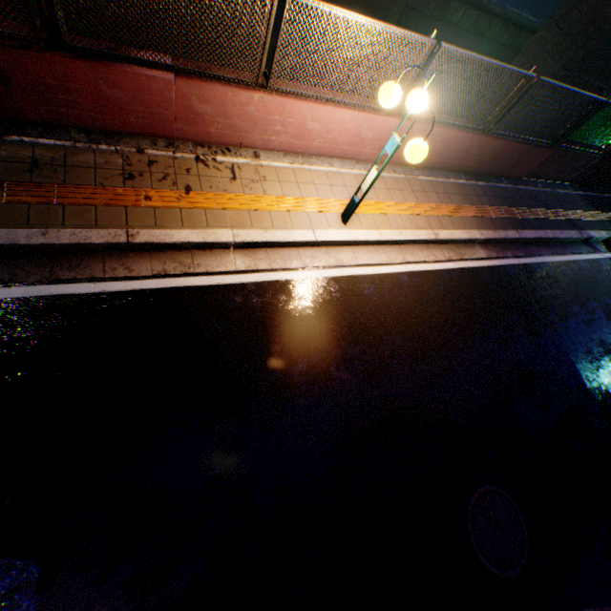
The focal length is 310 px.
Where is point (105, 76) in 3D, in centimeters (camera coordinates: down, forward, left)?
(-295, 394, 258)

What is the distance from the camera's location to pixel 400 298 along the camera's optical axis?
18.0 feet

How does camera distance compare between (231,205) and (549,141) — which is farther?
(549,141)

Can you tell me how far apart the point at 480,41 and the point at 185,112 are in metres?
22.5

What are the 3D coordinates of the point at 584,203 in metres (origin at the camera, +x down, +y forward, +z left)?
(-3.19, 9.57, -8.75)

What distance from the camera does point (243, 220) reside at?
15.7ft

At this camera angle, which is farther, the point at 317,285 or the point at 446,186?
the point at 446,186

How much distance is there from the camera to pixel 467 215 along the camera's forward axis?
7000 mm

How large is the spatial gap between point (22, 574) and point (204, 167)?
5201 mm

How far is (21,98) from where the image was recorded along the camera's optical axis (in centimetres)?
392

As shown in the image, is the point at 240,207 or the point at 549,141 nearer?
the point at 240,207

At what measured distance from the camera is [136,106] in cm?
435

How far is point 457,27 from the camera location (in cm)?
1723

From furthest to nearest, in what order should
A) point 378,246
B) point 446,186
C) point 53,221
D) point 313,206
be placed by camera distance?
point 446,186, point 378,246, point 313,206, point 53,221

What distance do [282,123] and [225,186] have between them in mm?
1476

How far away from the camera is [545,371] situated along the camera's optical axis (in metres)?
5.95

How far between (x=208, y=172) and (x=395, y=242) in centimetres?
357

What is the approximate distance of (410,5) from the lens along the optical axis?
617 inches

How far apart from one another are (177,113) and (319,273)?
3.23m

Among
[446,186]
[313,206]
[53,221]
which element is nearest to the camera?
[53,221]

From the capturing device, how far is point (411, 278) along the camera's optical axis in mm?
5816

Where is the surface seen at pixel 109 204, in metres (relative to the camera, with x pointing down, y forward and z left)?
(-1.36, 4.13, 2.65)

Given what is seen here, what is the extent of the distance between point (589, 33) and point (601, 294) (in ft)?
20.3
